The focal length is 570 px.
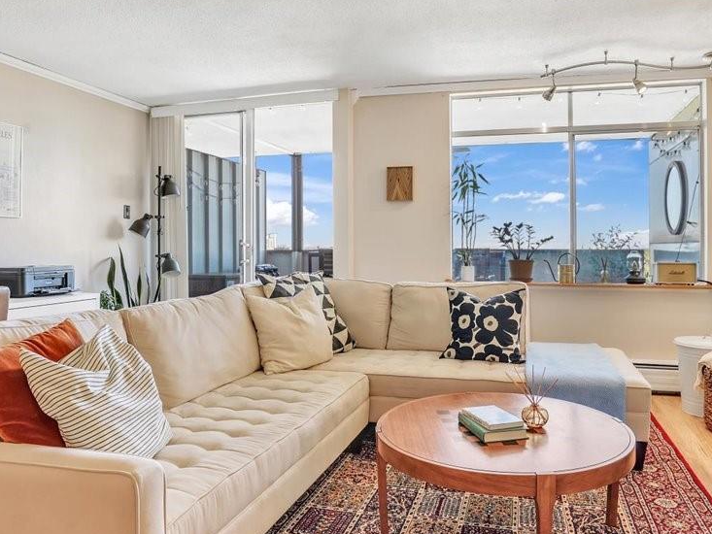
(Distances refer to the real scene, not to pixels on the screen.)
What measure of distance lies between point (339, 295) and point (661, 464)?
206cm

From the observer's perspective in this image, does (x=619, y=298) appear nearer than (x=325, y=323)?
No

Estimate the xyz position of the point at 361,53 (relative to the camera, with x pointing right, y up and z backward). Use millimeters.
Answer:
(43, 1550, -4092)

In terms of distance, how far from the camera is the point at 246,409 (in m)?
2.38

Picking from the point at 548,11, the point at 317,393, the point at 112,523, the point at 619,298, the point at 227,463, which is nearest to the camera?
the point at 112,523

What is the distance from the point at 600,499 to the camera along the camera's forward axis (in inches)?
97.9

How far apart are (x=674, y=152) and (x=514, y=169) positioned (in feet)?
4.21

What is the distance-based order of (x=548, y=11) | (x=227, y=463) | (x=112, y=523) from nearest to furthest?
(x=112, y=523), (x=227, y=463), (x=548, y=11)

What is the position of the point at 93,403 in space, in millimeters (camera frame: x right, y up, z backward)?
(-723, -375, -1594)

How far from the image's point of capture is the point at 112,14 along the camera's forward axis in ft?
11.0

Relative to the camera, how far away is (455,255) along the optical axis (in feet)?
16.9

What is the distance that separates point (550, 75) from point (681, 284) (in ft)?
6.34

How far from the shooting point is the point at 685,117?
15.2 ft

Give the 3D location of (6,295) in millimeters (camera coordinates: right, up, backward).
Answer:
(-1825, -148, -3006)

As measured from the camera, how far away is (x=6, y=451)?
1.45m

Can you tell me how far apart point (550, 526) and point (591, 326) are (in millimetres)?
3287

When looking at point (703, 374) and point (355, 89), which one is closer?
point (703, 374)

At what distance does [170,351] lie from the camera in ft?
8.01

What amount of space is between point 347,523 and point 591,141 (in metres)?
3.89

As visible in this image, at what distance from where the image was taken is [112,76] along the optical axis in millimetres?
4623

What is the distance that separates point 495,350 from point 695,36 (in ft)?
8.23

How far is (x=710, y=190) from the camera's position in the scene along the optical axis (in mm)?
4421
